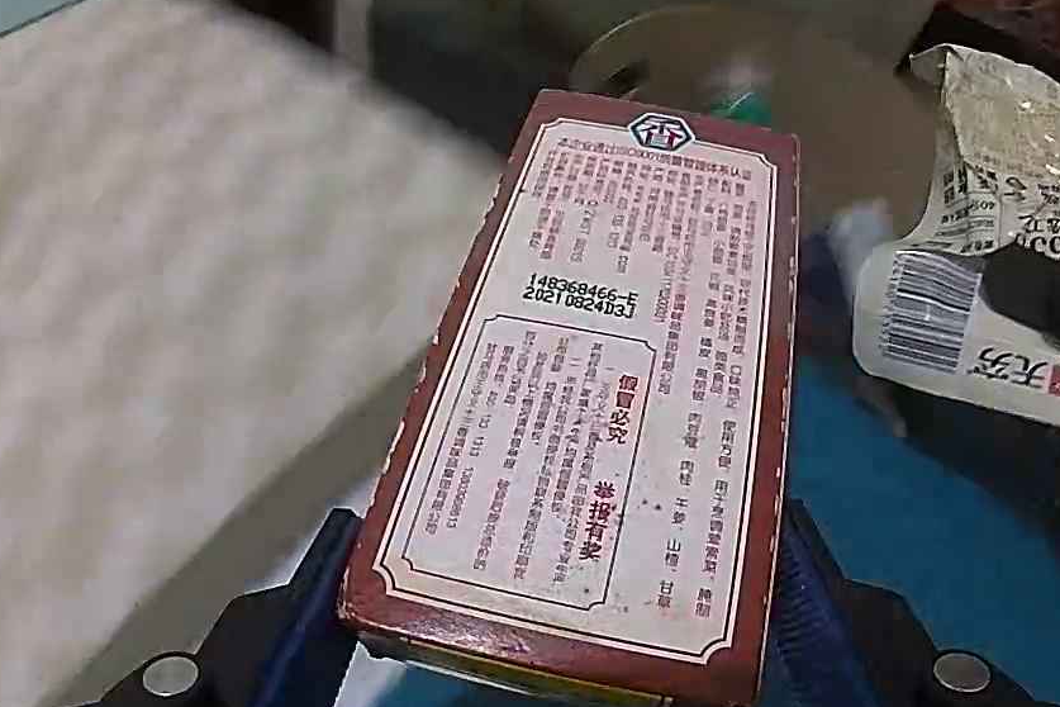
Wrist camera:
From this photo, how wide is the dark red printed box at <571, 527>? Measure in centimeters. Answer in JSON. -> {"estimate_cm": 6.0}
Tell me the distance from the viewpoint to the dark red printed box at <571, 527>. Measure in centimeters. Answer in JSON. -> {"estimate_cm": 11.1}
